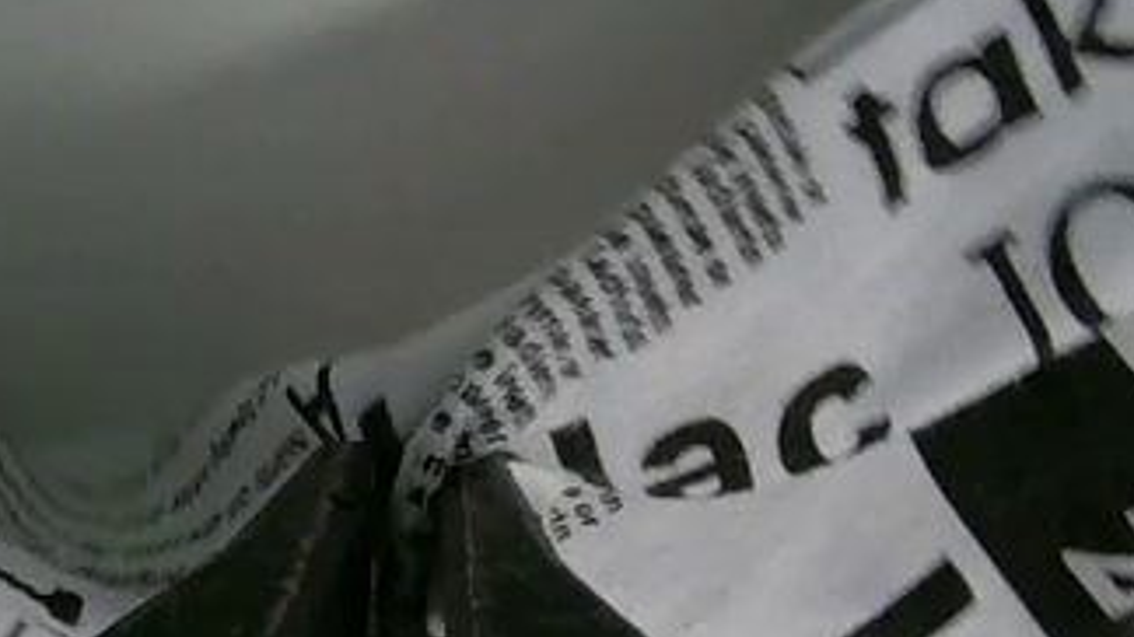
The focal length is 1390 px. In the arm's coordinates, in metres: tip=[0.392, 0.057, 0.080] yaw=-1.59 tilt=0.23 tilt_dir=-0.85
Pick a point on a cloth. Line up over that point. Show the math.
Cloth: at (1044, 281)
Where the gripper would land: (414, 402)
Offset right in the picture ≈ 0.069 m
Offset up in the picture ≈ 0.013 m
Picture right, in the arm's axes = (cos(yaw), sin(yaw)) = (cos(-1.59), sin(-1.59)) = (-0.019, -1.000)
Picture up, in the arm's axes = (-sin(yaw), cos(yaw)) = (1.000, -0.019)
Move = offset right * picture right + offset up * picture up = 0.069 * (-0.019, -1.000) + 0.013 * (1.000, -0.019) = (0.012, -0.069) m
Target = tip + move = (0.392, 0.057) + (0.012, -0.069) = (0.404, -0.012) m
Distance to move = sqrt(0.012^2 + (-0.069)^2) = 0.070 m
Lined up already (within 0.02 m)? 0.070 >= 0.02, so no
